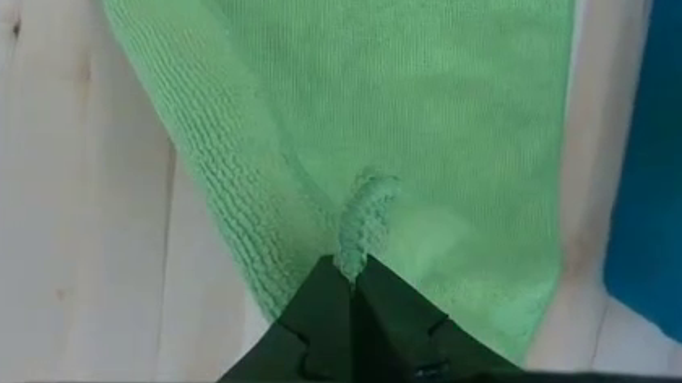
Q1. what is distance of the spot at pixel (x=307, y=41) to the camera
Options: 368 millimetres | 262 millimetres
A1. 262 millimetres

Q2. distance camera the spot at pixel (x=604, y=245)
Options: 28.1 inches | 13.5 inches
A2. 13.5 inches

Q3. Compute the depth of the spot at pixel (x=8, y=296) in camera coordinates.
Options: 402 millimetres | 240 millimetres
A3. 240 millimetres

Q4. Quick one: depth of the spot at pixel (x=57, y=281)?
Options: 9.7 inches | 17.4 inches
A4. 9.7 inches

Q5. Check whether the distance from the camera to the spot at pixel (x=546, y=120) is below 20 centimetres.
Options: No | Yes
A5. No

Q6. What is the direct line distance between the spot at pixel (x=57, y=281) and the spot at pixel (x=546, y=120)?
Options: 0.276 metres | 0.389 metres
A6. 0.276 metres

